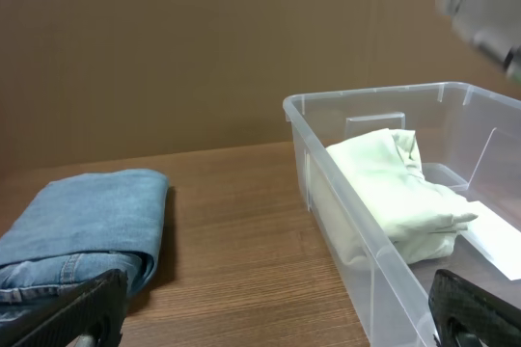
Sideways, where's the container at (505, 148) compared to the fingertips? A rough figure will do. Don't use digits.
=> Right by twenty-eight centimetres
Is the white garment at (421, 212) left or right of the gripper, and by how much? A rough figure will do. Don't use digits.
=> Right by thirteen centimetres
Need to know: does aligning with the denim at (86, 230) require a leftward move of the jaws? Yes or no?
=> Yes
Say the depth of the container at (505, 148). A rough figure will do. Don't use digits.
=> Thirty-nine centimetres
